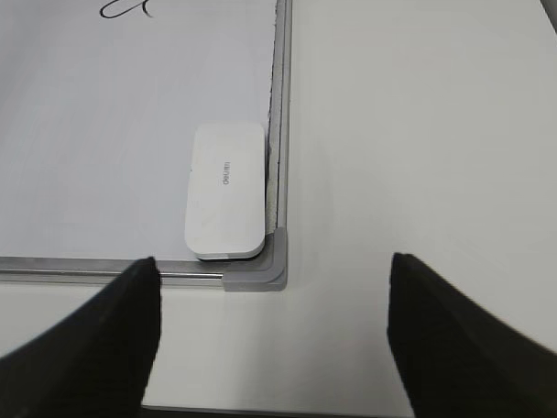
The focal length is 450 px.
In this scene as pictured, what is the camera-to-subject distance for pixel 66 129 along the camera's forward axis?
0.445 metres

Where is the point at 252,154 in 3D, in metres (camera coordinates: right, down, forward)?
(-0.022, -0.047, 0.381)

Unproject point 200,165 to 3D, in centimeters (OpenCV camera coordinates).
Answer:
(-6.6, -3.7, 37.5)

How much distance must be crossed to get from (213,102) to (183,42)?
0.357 ft

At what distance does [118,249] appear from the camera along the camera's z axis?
0.367 m

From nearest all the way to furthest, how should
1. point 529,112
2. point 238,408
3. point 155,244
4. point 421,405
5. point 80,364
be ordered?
point 80,364 → point 421,405 → point 238,408 → point 155,244 → point 529,112

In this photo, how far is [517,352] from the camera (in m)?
0.077

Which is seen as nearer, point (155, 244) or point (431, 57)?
point (155, 244)

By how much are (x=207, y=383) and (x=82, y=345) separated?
0.839ft

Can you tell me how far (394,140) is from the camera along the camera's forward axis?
0.426 m

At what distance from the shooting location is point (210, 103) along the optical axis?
1.498ft

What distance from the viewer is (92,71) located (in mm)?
492

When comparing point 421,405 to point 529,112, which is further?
point 529,112

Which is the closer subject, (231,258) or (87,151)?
(231,258)

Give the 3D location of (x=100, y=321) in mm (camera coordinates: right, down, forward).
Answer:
(-34, 21, 86)

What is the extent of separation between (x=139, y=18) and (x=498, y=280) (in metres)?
0.483

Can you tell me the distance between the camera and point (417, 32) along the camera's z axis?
51.2 centimetres

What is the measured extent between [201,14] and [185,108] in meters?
0.162

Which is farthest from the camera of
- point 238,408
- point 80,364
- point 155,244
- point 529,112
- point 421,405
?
point 529,112

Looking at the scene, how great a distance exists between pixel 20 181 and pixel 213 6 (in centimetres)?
30.7

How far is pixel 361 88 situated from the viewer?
466mm

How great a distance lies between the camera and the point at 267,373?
0.317m

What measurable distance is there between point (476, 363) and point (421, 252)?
0.296m
